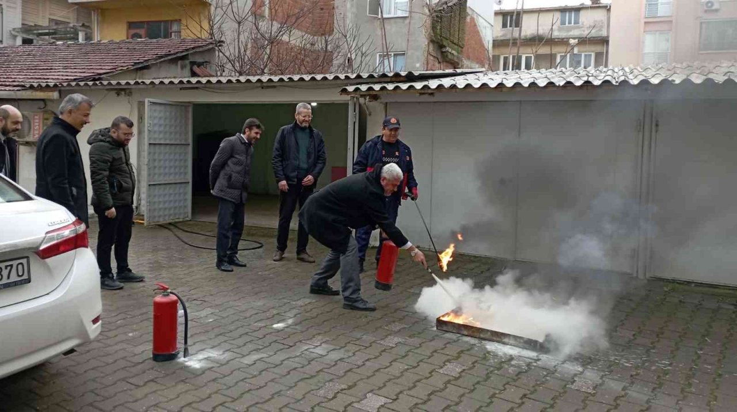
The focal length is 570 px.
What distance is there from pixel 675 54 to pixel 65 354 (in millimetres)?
7808

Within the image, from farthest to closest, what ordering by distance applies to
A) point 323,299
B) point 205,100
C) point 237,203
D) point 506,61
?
point 506,61 → point 205,100 → point 237,203 → point 323,299

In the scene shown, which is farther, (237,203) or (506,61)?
(506,61)

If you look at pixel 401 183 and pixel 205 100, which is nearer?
pixel 401 183

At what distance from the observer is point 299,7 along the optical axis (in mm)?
22531

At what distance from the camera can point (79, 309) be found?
134 inches

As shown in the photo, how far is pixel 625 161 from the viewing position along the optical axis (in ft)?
24.8

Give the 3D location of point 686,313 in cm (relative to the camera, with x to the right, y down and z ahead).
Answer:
(336, 114, 606)

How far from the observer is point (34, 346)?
3.11 metres

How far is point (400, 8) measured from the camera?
2341cm

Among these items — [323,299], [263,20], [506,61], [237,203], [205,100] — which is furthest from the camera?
[506,61]

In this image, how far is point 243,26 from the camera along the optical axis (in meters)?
19.3

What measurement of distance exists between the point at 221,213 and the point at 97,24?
1886 centimetres

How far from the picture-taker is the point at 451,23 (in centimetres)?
2388

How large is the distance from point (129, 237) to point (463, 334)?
3.95 meters

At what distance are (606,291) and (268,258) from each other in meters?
4.50

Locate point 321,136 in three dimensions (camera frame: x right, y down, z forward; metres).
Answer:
(-0.65, -0.97, 7.98)

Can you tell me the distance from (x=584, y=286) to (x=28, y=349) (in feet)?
19.8

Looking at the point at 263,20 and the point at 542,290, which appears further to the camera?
the point at 263,20

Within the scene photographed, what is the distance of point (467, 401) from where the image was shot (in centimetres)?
381

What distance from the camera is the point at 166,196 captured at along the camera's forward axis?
11.3 m

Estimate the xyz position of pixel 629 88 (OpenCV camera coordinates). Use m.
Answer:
(3.24, -1.45, 7.11)

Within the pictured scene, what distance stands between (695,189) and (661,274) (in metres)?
1.17
